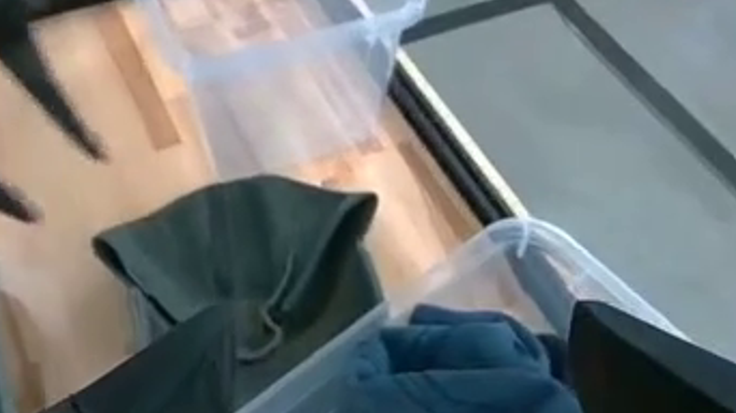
The camera is separated from the spot at (246,244) by 512 mm.
The camera's distance to the spot at (536,138) is greater than its distance to the spot at (719,295) by 243 mm.
Between the spot at (246,244) and the spot at (364,371), the distance is 238 mm.
Seen from the camera, the spot at (153,166) lies at a depth of 568 mm.
Of the spot at (556,405) and the spot at (476,183), the more distant from the viewpoint is the spot at (476,183).
